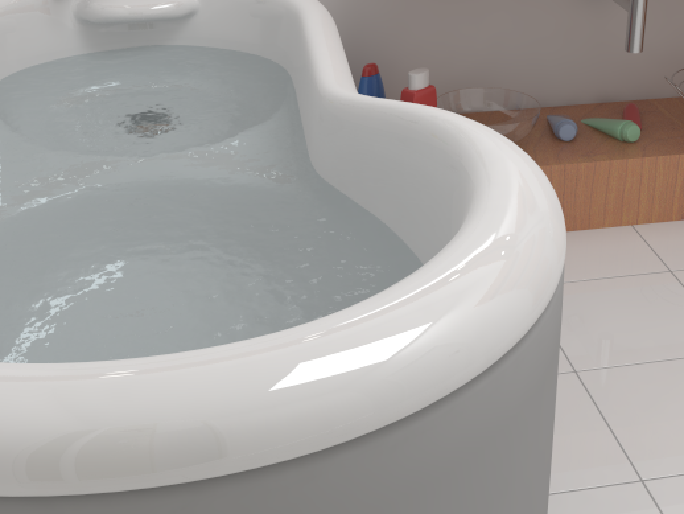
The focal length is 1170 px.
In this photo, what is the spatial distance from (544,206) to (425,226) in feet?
1.03

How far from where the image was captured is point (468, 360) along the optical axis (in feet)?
3.60

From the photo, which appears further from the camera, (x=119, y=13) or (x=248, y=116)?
(x=119, y=13)

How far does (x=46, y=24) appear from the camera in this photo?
96.9 inches

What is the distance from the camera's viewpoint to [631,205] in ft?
8.78

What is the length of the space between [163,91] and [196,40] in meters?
0.30

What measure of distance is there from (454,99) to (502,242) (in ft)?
5.27

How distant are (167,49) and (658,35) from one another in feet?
3.96

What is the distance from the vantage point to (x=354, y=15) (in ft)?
8.99

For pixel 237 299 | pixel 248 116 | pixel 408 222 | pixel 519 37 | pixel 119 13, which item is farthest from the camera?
pixel 519 37

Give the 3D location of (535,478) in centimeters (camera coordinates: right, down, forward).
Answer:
(22, 26, 133)

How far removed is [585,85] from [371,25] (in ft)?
1.87

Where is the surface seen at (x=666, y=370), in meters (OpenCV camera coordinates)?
(0.61, 0.21, 2.16)

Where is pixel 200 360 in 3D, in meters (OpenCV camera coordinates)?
(-0.12, 0.09, 1.03)

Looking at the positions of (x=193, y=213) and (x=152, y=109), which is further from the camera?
(x=152, y=109)

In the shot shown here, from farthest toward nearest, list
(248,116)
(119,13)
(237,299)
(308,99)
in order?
(119,13) > (248,116) > (308,99) > (237,299)

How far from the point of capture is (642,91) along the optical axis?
2944mm

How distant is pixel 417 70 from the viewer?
2567 millimetres

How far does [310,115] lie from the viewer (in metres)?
1.97

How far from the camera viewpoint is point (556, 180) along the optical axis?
8.57ft

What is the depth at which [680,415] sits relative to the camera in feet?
6.65

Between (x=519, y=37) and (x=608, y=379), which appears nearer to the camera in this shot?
(x=608, y=379)

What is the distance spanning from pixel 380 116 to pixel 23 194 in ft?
1.93
